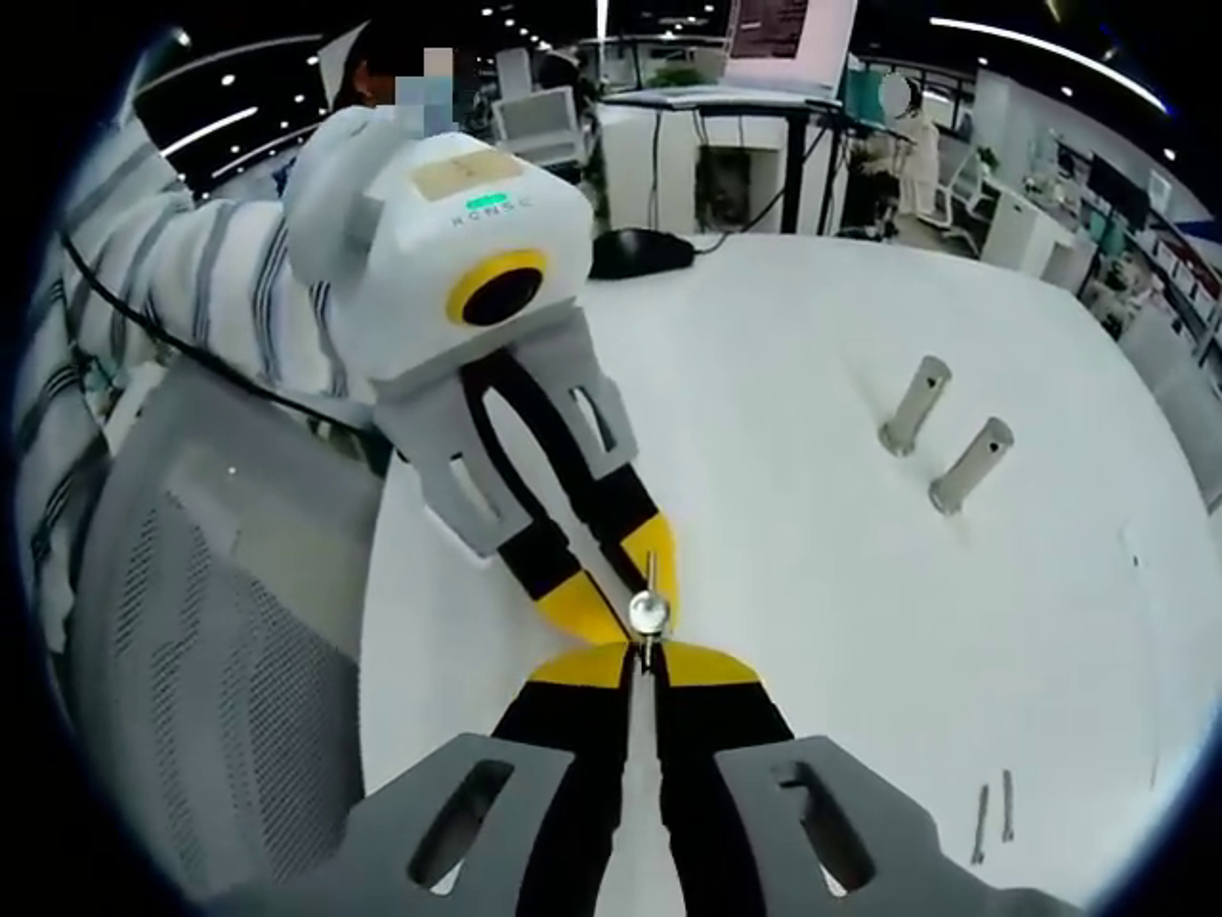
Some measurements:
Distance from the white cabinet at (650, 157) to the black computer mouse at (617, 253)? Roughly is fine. 1597mm
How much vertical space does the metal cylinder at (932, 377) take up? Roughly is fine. 63mm
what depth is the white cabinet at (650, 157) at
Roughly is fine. 1416mm
